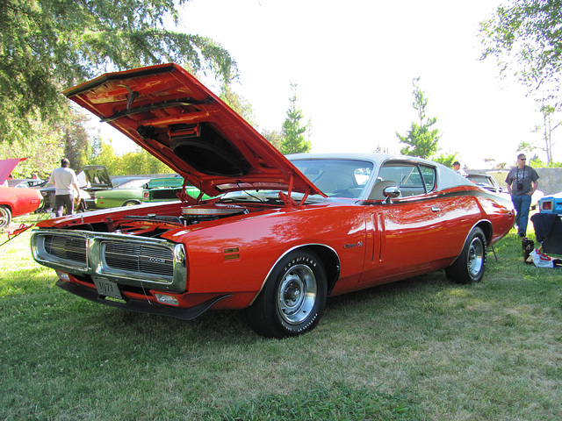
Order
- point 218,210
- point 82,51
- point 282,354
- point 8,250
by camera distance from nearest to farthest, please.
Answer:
point 282,354 → point 218,210 → point 8,250 → point 82,51

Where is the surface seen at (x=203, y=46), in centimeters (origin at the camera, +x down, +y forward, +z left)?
(-437, 1141, 207)

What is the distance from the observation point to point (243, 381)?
2479 millimetres

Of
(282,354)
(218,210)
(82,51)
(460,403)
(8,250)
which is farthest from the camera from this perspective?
(82,51)

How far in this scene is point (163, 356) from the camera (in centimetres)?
284

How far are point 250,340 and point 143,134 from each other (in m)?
1.98

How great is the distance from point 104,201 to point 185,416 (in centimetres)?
1138

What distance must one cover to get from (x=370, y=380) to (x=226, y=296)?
1.03 metres

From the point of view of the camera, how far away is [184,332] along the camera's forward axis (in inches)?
129

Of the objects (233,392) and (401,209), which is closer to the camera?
(233,392)

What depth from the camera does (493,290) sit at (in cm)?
459

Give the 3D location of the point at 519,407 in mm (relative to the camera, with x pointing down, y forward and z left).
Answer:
(1040, 2258, -1258)

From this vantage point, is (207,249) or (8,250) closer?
(207,249)

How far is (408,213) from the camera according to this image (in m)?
4.03

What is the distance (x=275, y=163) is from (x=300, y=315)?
3.97 ft

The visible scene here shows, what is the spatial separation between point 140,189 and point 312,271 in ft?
35.6

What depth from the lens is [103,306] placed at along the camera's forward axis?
156 inches

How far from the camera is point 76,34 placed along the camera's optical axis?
952cm

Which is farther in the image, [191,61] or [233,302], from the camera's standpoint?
[191,61]

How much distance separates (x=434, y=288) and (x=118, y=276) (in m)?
3.35

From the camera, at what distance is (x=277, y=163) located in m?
3.41

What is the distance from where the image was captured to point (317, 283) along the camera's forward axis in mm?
3342

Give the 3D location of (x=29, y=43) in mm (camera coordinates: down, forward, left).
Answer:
(-3771, 9648, 5671)
